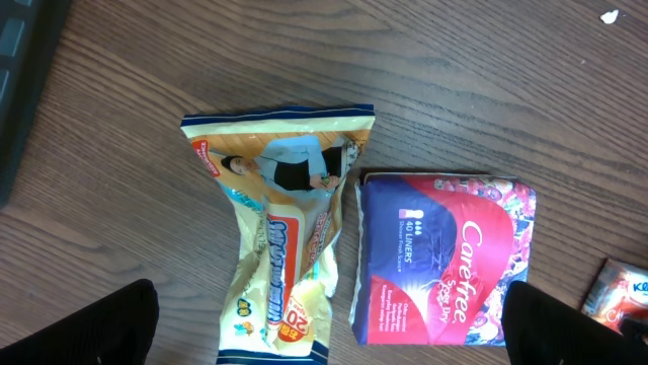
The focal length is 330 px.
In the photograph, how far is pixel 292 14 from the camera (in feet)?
0.856

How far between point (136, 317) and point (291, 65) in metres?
0.229

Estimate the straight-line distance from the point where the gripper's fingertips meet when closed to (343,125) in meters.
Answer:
0.144

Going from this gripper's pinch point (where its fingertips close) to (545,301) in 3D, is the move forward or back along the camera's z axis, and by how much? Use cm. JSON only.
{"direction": "back", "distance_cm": 1.9}

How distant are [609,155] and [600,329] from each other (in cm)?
27.8

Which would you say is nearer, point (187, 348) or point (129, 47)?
point (129, 47)

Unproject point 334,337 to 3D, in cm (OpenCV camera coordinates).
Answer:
(0.9, 14.6, 31.1)

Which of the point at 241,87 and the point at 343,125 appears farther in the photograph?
the point at 241,87

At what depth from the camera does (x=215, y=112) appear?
0.276 metres

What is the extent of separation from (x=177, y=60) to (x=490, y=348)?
38.1cm

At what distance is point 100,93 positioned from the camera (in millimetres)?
277

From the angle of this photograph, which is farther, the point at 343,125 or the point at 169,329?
the point at 169,329

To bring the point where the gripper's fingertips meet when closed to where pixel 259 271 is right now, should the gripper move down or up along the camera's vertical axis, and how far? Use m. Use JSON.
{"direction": "down", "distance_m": 0.030}

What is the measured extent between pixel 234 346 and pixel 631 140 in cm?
37.1

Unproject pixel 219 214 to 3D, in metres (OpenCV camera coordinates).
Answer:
(-0.094, 0.028, 0.292)

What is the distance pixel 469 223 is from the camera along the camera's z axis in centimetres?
22.8

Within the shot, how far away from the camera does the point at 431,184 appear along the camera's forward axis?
232 millimetres

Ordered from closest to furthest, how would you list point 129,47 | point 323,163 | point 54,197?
point 323,163 < point 129,47 < point 54,197

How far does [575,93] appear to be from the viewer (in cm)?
26.3

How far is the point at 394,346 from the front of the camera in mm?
311

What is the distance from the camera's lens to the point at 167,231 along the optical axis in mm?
297

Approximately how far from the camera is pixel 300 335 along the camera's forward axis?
25.0 centimetres

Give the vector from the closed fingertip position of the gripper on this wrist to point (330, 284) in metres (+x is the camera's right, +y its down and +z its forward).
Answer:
(0.006, 0.052, 0.186)

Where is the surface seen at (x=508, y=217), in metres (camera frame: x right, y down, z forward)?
(0.128, 0.024, 0.227)

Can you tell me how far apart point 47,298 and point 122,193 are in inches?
5.33

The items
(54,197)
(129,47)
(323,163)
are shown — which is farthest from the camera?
(54,197)

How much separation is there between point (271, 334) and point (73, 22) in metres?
0.296
